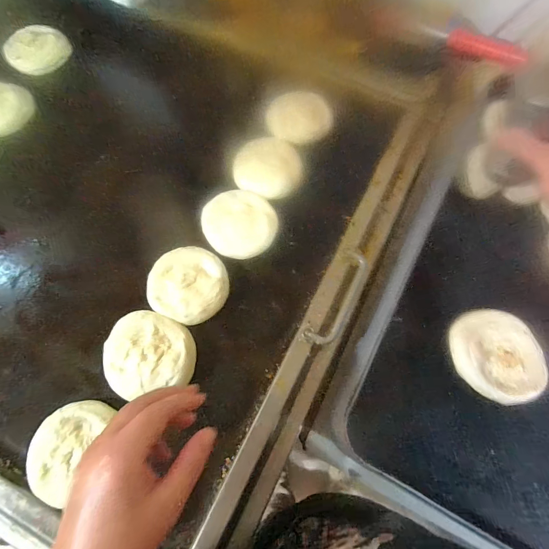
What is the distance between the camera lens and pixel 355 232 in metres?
0.444

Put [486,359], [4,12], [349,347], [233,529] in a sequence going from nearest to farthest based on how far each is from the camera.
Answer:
[233,529] → [486,359] → [349,347] → [4,12]

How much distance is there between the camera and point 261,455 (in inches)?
14.18

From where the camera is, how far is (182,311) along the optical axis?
0.399 meters

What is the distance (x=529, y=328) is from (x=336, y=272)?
0.795ft

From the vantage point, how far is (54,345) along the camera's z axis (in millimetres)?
484

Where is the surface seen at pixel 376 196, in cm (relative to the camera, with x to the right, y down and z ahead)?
(14.3, -11.0, 46.9)

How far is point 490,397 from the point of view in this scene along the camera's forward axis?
1.242ft

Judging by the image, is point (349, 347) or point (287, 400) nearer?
point (287, 400)

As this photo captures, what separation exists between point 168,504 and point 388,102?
1.966 ft

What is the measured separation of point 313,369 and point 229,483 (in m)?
0.151

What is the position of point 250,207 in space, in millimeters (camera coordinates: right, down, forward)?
(-33, -91, 451)

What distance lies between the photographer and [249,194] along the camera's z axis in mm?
461

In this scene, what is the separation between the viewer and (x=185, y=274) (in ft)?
1.349

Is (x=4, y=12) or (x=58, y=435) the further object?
(x=4, y=12)

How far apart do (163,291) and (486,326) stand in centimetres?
39.4

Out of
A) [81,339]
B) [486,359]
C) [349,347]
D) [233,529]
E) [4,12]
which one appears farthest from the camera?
[4,12]

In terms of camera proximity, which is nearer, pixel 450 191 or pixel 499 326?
pixel 499 326

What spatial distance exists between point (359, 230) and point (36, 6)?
80.4 centimetres

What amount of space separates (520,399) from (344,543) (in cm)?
24.6

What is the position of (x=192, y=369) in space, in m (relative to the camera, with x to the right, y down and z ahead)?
(-0.097, 0.112, 0.388)

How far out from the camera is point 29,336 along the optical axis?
450 millimetres

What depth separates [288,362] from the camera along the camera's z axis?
1.270 feet
